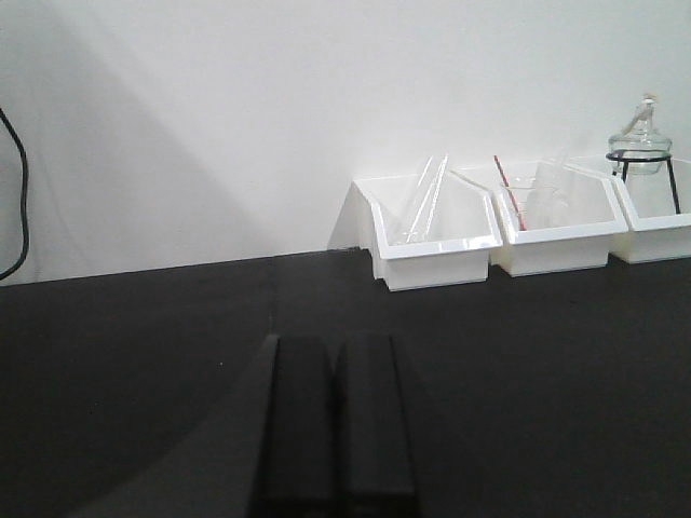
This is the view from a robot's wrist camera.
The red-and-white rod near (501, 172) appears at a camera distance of 846 millimetres.
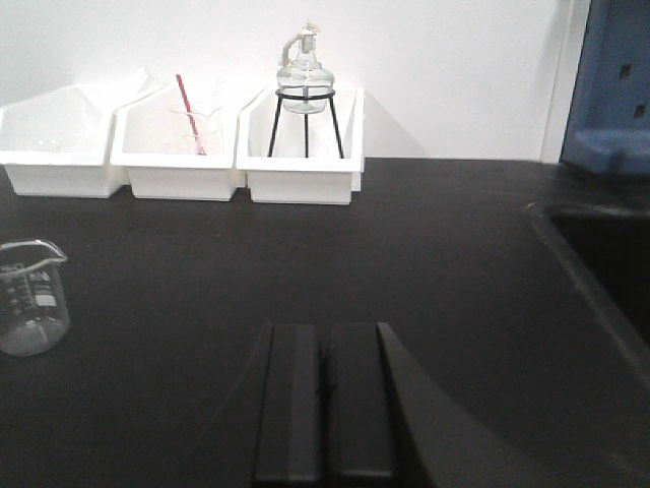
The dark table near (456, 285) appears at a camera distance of 479 millimetres.
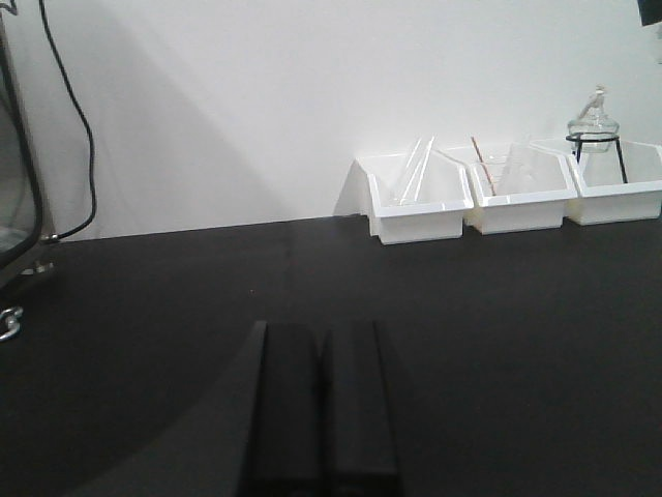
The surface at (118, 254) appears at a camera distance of 893 millimetres.
